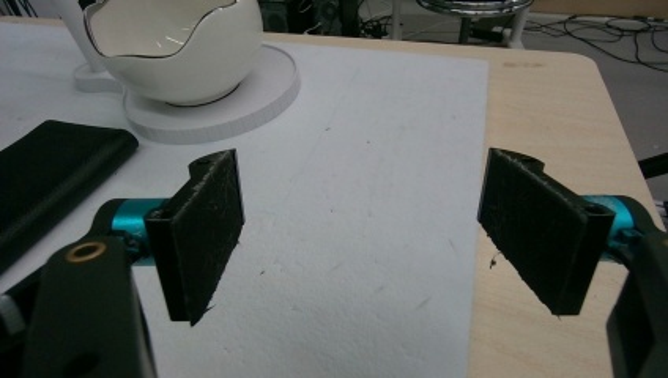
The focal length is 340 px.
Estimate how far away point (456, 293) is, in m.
0.176
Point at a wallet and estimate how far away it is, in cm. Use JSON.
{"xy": [59, 161], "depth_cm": 24.9}
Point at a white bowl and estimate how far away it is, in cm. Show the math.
Location: (186, 46)
Edge pixels: (100, 52), (256, 52)
Span in pixels = 256 - 100 = 156 px
Actual span ≈ 11.9 cm
Distance from the camera = focal length * actual span / span in pixels = 340 * 11.9 / 156 = 25.9 cm
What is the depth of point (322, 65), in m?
0.369
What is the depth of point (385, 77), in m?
0.341
